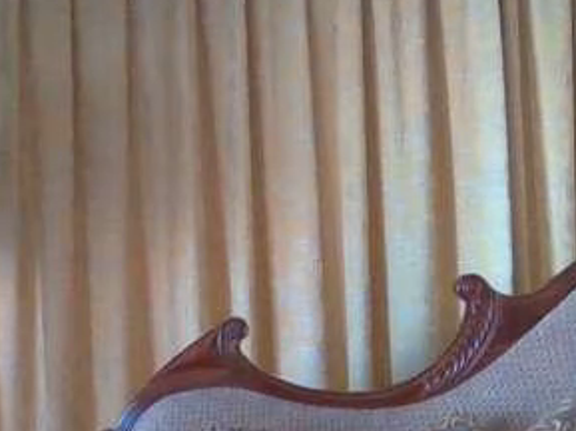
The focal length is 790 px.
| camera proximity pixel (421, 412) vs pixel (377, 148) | Pixel (421, 412) |
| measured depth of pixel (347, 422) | 179cm |
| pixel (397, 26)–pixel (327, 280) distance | 78cm |
